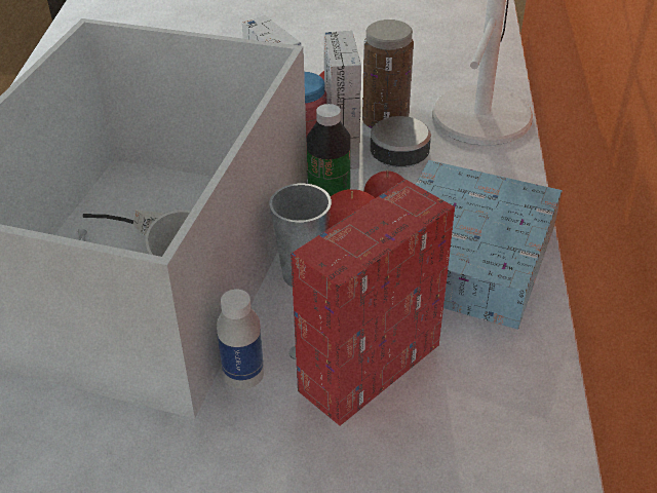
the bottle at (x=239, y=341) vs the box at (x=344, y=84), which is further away The box
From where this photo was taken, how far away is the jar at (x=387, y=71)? 121.2 centimeters
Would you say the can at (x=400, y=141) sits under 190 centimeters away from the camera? Yes
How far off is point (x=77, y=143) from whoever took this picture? 113.1 centimeters
